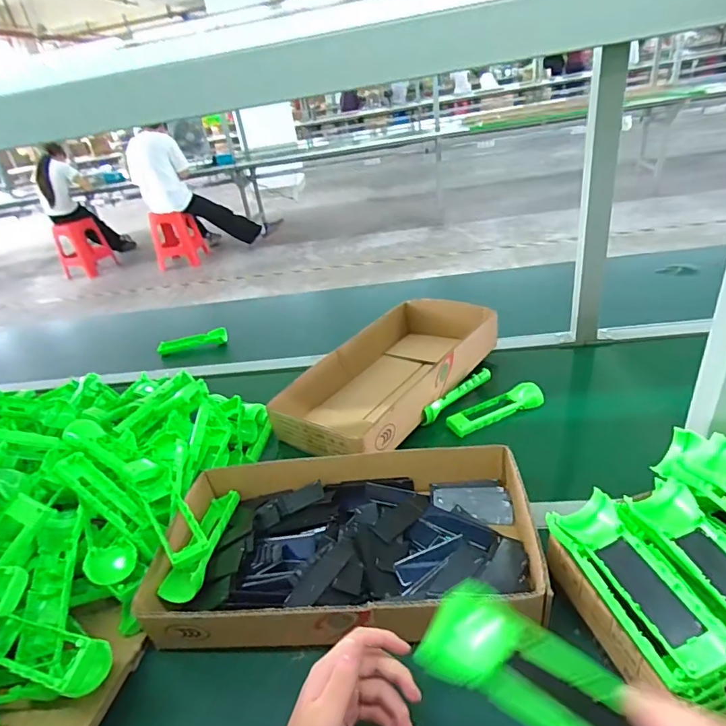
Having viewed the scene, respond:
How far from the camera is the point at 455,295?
2160mm

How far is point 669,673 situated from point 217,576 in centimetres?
43.3

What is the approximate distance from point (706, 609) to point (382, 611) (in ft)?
0.862

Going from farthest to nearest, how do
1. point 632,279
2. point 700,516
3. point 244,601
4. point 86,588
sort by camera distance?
point 632,279 → point 86,588 → point 244,601 → point 700,516

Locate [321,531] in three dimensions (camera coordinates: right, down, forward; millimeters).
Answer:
(-51, 207, 578)

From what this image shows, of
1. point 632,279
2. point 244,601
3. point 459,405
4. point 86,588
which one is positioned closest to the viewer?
point 244,601

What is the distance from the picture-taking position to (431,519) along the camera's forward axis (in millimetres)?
589

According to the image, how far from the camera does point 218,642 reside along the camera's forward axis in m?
0.495

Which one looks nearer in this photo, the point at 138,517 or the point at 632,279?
the point at 138,517

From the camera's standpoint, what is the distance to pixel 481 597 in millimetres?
323

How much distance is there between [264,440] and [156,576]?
0.295 m

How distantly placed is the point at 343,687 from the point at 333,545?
0.662ft

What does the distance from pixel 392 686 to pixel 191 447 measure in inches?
17.14

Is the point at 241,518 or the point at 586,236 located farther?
the point at 586,236

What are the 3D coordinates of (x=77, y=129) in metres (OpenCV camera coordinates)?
(-0.365, -0.296, 0.628)

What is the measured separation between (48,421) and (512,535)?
81.4 cm

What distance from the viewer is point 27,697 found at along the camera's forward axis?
0.453 meters

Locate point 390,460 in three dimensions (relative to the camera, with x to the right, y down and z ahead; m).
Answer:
(0.036, 0.132, 0.639)

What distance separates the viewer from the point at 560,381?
3.253 feet

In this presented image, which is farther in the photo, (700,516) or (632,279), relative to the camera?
(632,279)

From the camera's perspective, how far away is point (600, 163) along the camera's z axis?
0.794 m

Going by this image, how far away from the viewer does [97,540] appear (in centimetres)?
57.7

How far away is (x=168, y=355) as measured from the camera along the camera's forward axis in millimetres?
1193
